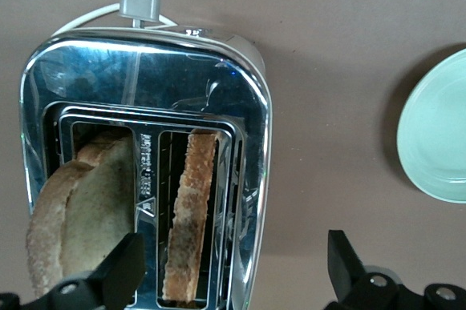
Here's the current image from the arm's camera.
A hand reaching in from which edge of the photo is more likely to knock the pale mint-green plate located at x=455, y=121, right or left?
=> right
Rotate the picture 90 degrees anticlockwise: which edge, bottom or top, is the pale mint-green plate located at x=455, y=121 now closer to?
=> top
